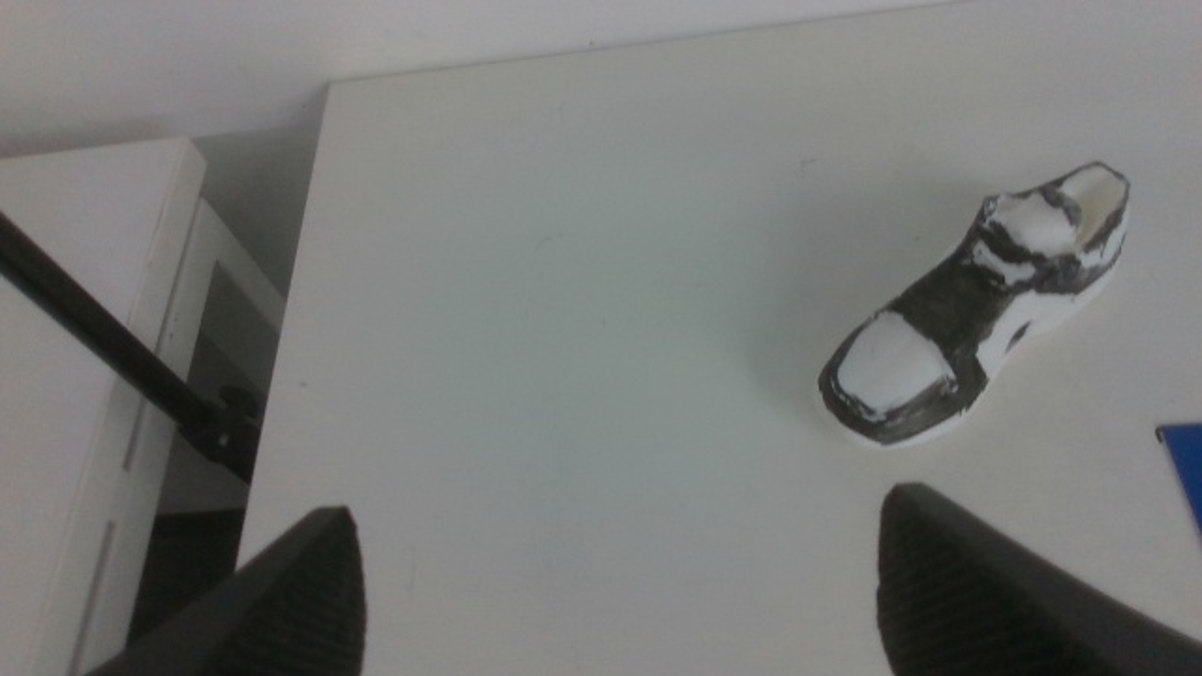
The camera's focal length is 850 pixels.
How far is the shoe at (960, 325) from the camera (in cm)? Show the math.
Real size ≈ 15.9 cm
Edge pixels: (855, 431), (1115, 171)
Size in the image = √((1115 − 855)² + (431 − 171)²) = 368 px
Depth = focal length × real size ÷ size in the image = 850 × 15.9 ÷ 368 = 36.7 cm
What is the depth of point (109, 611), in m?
0.419
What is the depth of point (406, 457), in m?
0.409
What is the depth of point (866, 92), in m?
0.501
